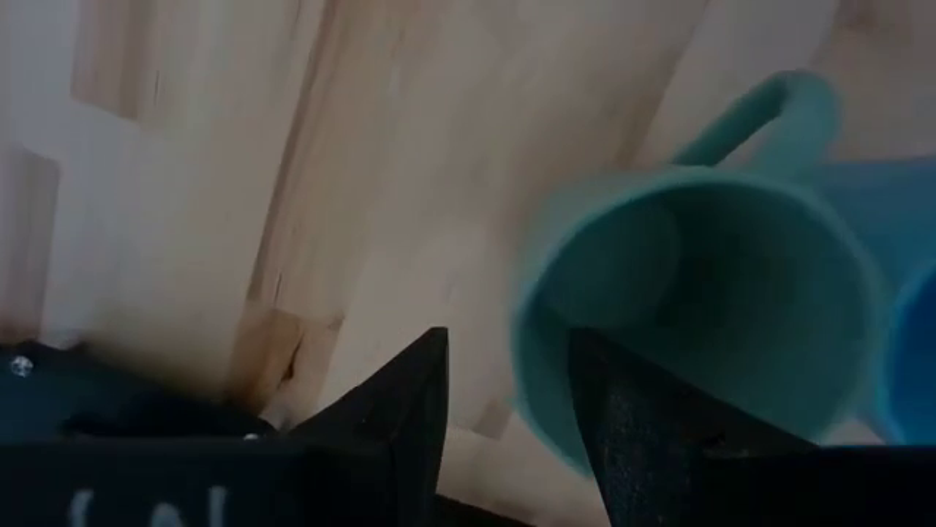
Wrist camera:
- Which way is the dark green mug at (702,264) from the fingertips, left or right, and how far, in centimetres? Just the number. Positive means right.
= +7.6
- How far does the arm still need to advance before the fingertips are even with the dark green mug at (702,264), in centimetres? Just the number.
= 7.0
